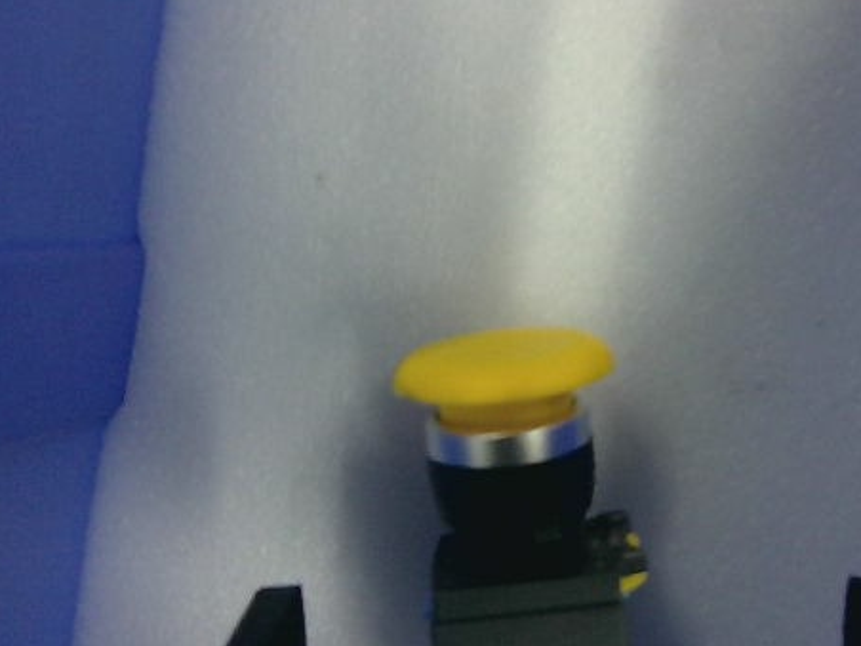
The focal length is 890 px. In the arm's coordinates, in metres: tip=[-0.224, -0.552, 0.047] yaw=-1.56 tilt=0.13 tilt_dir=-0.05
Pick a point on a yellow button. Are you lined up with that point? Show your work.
Yellow button: pixel (507, 378)
Going straight down, the gripper lands at: (570, 602)
Gap right in the image ≈ -0.011 m
Gap up in the image ≈ 0.042 m
Image right, in the arm's axes = (cos(yaw), sin(yaw)) = (cos(-1.56), sin(-1.56)) = (0.011, -1.000)
Image up, in the arm's axes = (-sin(yaw), cos(yaw)) = (1.000, 0.011)
Move = gap right × image right + gap up × image up = -0.011 × (0.011, -1.000) + 0.042 × (1.000, 0.011) = (0.042, 0.011) m
Goal = tip + move = (-0.224, -0.552) + (0.042, 0.011) = (-0.182, -0.541) m
Distance to move = √(0.042² + 0.011²) = 0.043 m
Lined up (within 0.02 m)? 0.043 ≥ 0.02, so no
